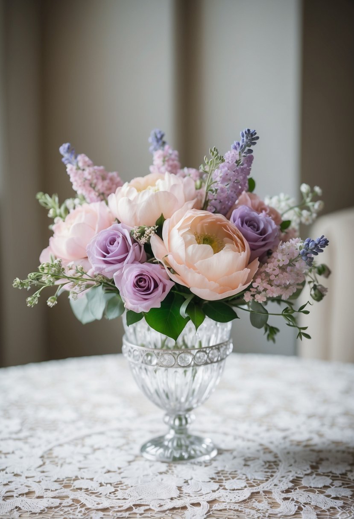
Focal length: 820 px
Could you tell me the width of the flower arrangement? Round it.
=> around 28 cm
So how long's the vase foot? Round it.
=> around 9 cm
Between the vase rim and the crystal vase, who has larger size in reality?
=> the crystal vase
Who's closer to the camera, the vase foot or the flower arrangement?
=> the flower arrangement
